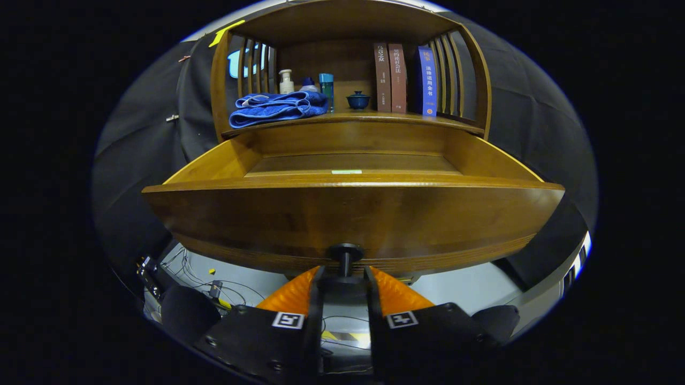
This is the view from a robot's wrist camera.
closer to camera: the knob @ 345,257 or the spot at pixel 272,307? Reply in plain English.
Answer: The spot at pixel 272,307 is closest.
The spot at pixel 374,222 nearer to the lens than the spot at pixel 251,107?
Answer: yes
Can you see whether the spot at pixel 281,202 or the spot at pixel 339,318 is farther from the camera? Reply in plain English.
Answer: The spot at pixel 339,318 sits farther back.
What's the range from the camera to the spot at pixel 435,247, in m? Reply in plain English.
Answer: That's 0.139 meters.
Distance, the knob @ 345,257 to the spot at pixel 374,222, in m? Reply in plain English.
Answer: Looks like 0.044 meters.
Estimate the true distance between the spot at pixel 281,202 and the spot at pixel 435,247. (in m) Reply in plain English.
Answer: Close to 0.136 meters.
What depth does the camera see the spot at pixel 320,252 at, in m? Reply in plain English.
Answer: The spot at pixel 320,252 sits about 0.146 meters away.
